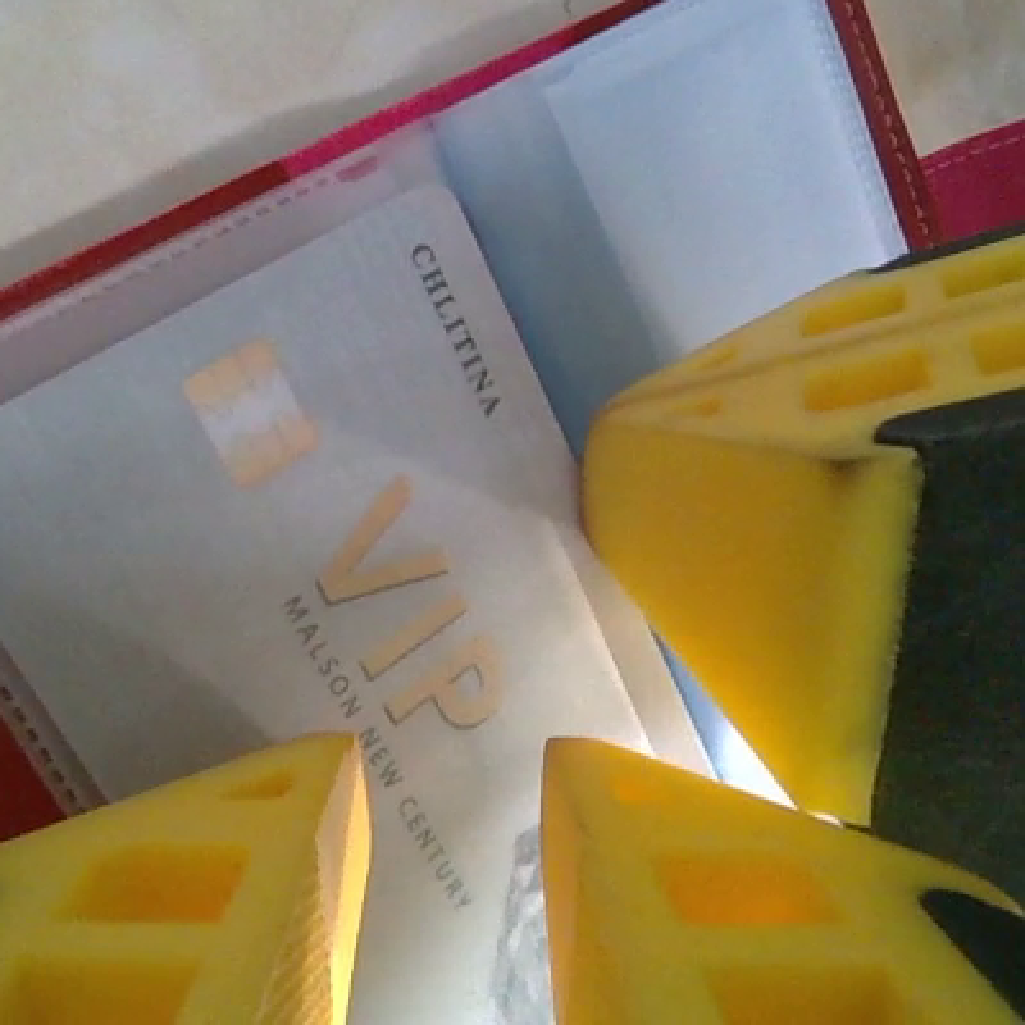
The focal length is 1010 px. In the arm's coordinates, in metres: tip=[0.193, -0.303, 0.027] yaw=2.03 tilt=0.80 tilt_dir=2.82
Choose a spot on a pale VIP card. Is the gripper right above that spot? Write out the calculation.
Pale VIP card: at (278, 539)
Going straight down, the gripper lands at: (397, 766)
Gap right in the image ≈ -0.014 m
Gap up in the image ≈ 0.022 m
Image right, in the arm's axes = (cos(yaw), sin(yaw)) = (cos(2.03), sin(2.03)) = (-0.443, 0.896)
Image up, in the arm's axes = (-sin(yaw), cos(yaw)) = (-0.896, -0.443)
Move = gap right × image right + gap up × image up = -0.014 × (-0.443, 0.896) + 0.022 × (-0.896, -0.443) = (-0.014, -0.022) m
Goal = tip + move = (0.193, -0.303) + (-0.014, -0.022) = (0.179, -0.325) m
Distance to move = √((-0.014)² + (-0.022)²) = 0.026 m
Lined up (within 0.02 m)? 0.026 ≥ 0.02, so no
